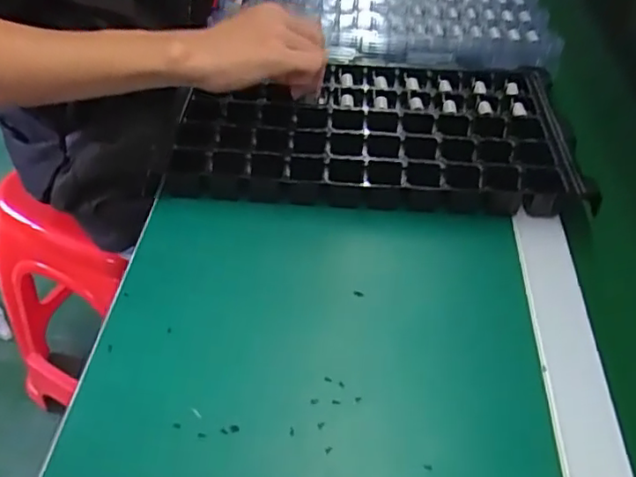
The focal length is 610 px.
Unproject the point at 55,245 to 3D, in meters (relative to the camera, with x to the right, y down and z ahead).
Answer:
(-0.352, 0.009, 0.820)

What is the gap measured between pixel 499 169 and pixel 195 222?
25.5 cm

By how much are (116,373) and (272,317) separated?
0.357 ft

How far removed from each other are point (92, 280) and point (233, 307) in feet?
1.539

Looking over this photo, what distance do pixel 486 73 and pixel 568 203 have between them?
7.31 inches

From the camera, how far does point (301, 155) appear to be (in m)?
0.513

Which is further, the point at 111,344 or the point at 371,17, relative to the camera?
the point at 371,17

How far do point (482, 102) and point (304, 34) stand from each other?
0.185 metres

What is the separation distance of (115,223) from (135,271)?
0.889 ft

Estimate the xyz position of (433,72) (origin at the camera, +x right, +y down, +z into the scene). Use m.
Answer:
(0.114, -0.163, 0.598)

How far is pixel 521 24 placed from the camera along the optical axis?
2.109 feet

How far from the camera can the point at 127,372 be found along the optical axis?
392mm

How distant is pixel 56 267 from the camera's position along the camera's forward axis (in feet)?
2.746

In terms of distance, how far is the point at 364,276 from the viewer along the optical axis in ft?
1.486

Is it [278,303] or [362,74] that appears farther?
[362,74]

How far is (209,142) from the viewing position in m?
0.529

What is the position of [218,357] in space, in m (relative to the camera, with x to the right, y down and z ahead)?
(-0.067, 0.079, 0.406)

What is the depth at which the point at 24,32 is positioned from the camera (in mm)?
457

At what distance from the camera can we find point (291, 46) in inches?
19.97

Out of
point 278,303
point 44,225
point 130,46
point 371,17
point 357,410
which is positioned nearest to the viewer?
point 357,410

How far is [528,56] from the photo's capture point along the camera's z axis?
61.3cm

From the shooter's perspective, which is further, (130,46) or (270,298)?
(130,46)

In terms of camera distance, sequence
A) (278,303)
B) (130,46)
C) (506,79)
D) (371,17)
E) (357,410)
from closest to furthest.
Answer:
(357,410), (278,303), (130,46), (506,79), (371,17)
